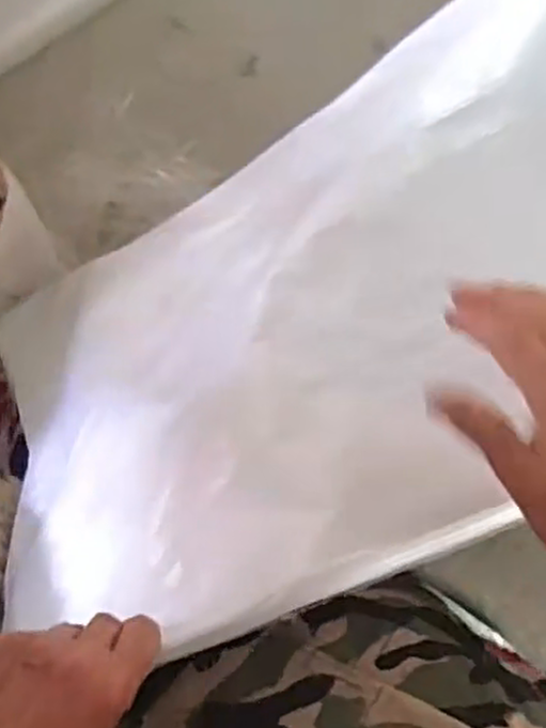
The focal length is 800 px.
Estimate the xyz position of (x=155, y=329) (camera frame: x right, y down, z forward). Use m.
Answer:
(-0.092, -0.024, 0.620)

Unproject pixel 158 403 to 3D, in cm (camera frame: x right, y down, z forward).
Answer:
(-7.6, 2.8, 52.2)

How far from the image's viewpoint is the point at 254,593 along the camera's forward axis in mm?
408

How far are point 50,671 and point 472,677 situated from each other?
238mm

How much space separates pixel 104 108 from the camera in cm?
108.4

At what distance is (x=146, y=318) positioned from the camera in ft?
2.132

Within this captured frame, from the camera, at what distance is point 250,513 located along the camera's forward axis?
0.447 m

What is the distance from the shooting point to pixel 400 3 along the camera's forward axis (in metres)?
1.260

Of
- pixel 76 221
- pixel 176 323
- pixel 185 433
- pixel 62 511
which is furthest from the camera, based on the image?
pixel 76 221

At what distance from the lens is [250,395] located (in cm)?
49.4

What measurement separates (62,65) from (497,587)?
92.3cm

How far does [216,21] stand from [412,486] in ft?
3.110

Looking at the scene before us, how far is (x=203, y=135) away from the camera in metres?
1.112

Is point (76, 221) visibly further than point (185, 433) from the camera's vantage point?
Yes

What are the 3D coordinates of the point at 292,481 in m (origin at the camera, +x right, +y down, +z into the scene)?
(0.010, 0.068, 0.450)

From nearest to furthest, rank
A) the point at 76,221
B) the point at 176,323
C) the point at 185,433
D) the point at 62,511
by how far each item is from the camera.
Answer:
the point at 185,433 < the point at 62,511 < the point at 176,323 < the point at 76,221

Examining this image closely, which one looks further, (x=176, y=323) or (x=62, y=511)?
(x=176, y=323)

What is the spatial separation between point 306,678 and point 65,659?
0.146 metres

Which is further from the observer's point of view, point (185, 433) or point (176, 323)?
point (176, 323)

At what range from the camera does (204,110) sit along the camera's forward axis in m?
1.127

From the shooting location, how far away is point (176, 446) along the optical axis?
49.6cm

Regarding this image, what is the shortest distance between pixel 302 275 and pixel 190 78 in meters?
0.702

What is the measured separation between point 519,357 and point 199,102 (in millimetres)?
858
